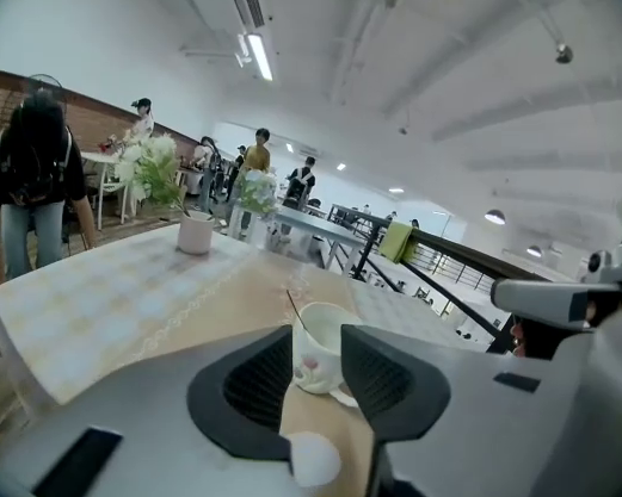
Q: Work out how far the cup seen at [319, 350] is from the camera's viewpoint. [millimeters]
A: 179 millimeters, roughly.
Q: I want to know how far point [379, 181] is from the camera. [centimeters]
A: Looks like 399.5 centimeters.
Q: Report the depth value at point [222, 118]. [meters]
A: That's 3.503 meters.
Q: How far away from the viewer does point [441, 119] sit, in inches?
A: It's about 102.9 inches away.
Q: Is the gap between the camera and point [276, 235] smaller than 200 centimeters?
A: No.
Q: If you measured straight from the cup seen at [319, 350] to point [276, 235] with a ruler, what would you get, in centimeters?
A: They're about 320.0 centimeters apart.
